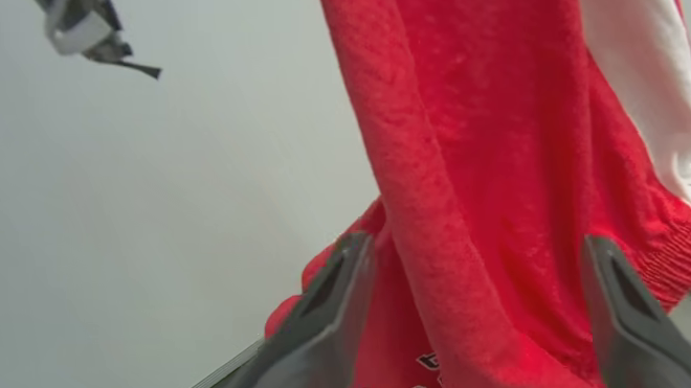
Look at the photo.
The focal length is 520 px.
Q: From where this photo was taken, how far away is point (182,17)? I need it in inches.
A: 19.8
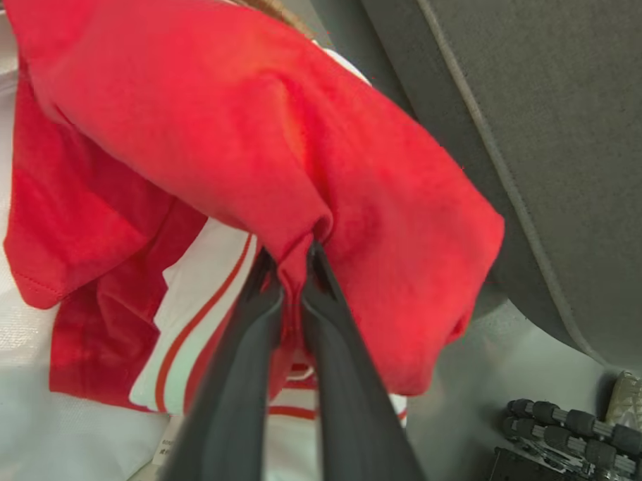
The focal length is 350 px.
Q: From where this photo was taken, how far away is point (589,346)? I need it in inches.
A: 12.8
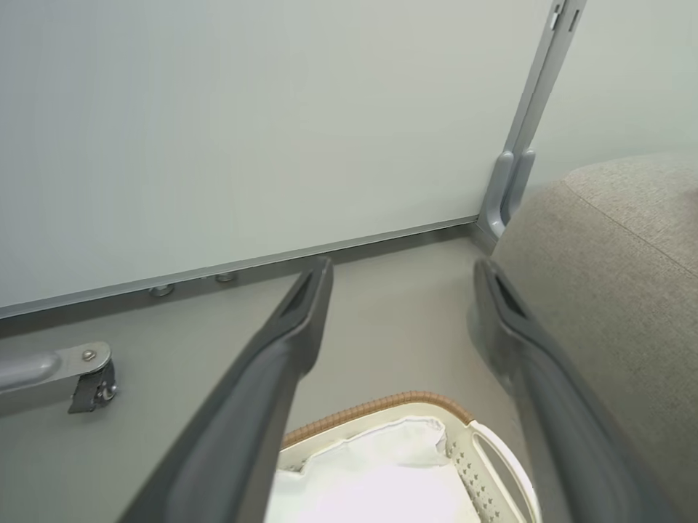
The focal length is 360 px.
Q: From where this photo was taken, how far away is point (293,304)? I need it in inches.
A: 3.6
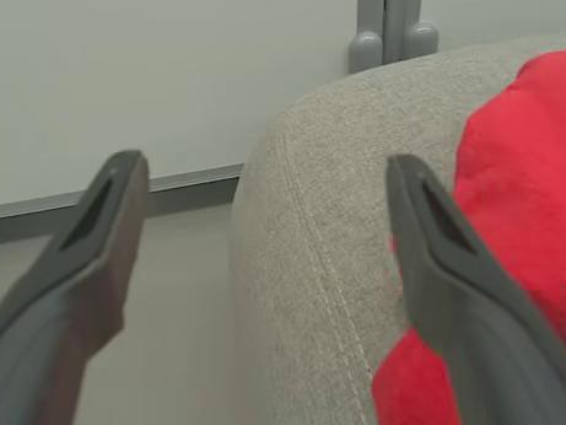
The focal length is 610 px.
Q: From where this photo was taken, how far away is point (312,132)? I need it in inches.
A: 14.5
